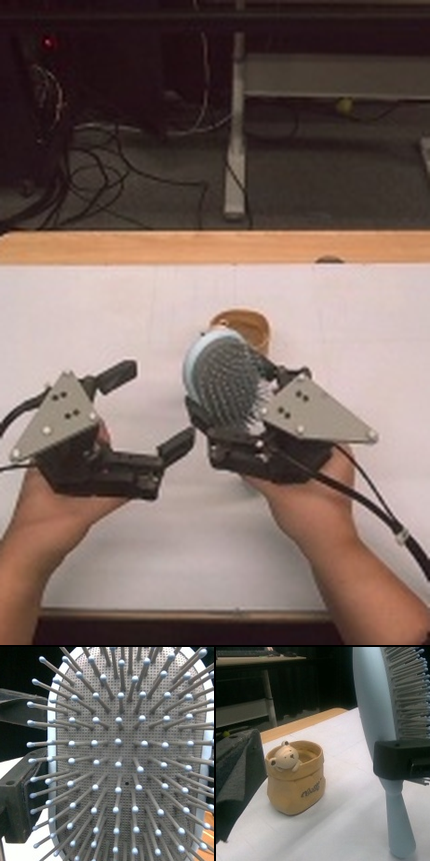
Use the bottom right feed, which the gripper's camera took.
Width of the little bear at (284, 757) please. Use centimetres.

3.3 cm

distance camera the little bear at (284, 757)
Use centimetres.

22.9 cm

